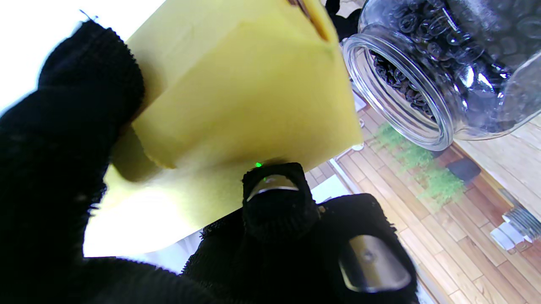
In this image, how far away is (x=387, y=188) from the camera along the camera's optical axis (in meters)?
0.574

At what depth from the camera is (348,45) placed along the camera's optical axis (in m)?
0.157

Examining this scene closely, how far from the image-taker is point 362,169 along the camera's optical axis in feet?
2.005

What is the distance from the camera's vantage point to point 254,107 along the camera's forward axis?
0.075 m

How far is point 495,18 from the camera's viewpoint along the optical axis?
0.323 ft

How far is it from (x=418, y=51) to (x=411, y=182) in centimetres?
53.1

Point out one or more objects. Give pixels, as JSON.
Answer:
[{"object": "glass jar", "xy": [443, 63]}]

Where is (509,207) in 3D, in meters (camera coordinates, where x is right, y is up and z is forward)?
(0.521, -0.102, 0.480)

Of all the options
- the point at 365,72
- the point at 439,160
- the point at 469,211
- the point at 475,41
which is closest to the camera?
the point at 475,41

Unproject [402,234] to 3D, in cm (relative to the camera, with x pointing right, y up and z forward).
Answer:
(32.3, -17.4, 53.4)

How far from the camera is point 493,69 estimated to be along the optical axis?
10.3 centimetres

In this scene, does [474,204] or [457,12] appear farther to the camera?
[474,204]

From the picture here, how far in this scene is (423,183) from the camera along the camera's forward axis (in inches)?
21.52

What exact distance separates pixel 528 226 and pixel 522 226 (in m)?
0.010

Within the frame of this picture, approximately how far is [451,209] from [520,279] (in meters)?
0.166

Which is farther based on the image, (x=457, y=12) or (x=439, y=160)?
(x=439, y=160)

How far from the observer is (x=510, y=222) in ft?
1.550
